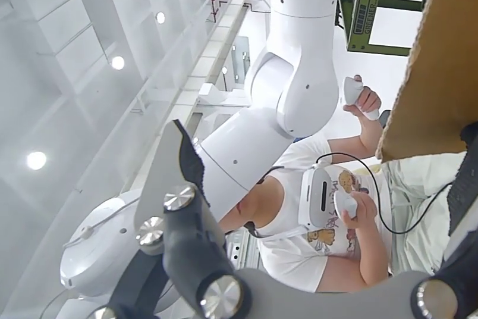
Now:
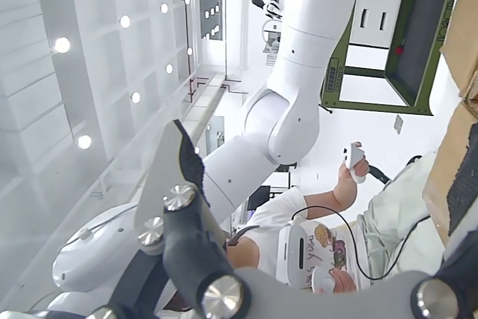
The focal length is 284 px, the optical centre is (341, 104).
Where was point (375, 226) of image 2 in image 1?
[401, 179]
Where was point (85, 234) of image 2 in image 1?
[88, 233]
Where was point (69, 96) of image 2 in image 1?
[96, 18]
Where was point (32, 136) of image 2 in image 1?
[68, 59]
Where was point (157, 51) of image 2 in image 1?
out of view
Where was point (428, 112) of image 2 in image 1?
hidden
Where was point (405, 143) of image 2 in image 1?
hidden
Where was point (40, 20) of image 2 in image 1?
out of view
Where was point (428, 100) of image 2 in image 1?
hidden
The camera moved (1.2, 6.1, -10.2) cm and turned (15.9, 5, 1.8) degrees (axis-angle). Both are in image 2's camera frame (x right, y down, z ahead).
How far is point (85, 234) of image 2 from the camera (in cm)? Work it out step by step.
In image 1: (88, 233)
Lens distortion: too large to triangulate
Estimated depth ≈ 30.9 cm
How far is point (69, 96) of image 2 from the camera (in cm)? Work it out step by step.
In image 1: (96, 18)
Lens distortion: too large to triangulate
Estimated depth ≈ 402.9 cm
